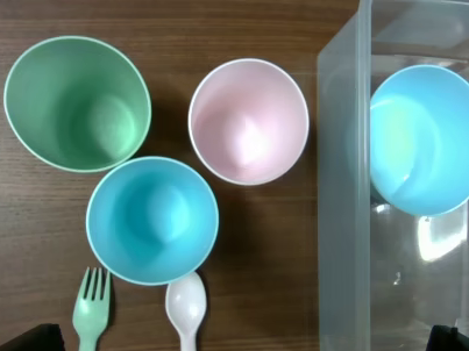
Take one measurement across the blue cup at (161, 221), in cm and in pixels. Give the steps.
True span ≈ 7.6 cm
Opposite edges: (86, 221), (218, 221)
Apparent span = 218 − 86 = 132 px
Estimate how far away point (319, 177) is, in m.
0.332
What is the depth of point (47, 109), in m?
0.246
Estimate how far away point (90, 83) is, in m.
0.264
